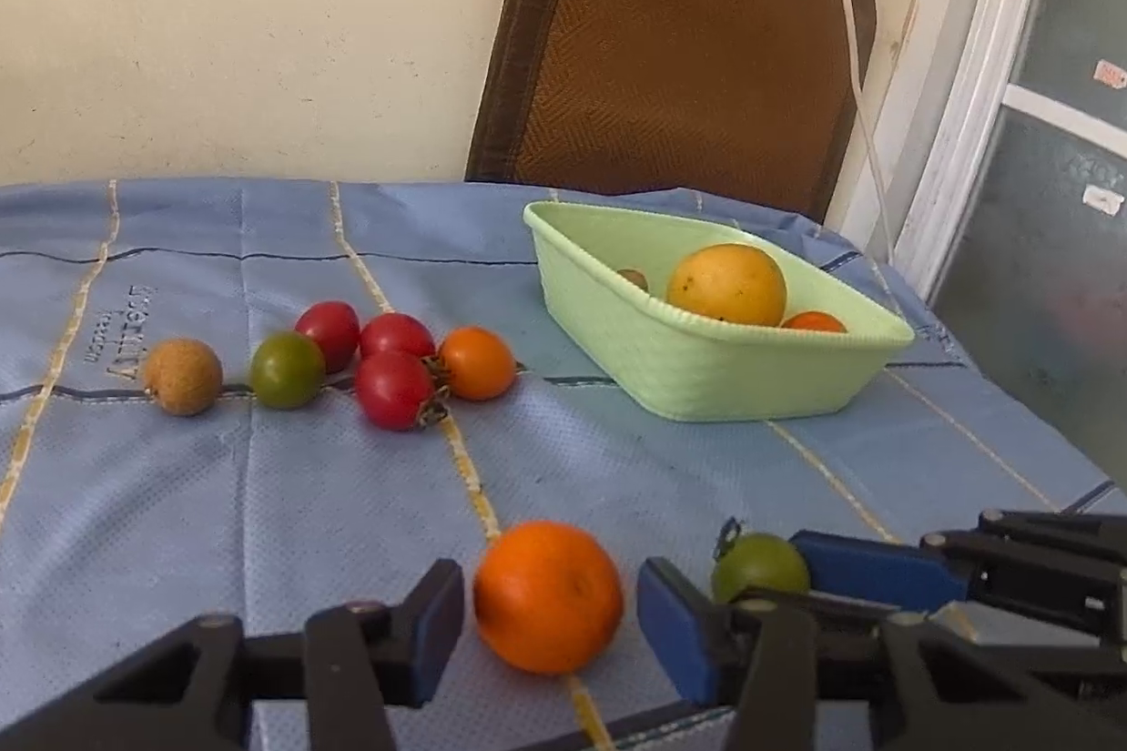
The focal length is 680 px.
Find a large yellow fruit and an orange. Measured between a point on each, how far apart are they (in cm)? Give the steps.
Large yellow fruit: at (728, 282), depth ≈ 31.7 cm
Orange: at (546, 586), depth ≈ 14.5 cm
Gap across the image ≈ 13.2 cm
Depth gap = 31.7 - 14.5 = 17.2 cm
Total distance = sqrt(gap across the image^2 + depth gap^2) = sqrt(13.2^2 + 17.2^2) = 21.7 cm
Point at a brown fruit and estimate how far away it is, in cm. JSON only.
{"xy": [182, 369], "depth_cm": 20.4}
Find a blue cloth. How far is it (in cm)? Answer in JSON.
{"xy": [142, 521], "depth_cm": 16.8}
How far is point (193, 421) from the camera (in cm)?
21.2
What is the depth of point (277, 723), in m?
0.13
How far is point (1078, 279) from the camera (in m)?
0.47
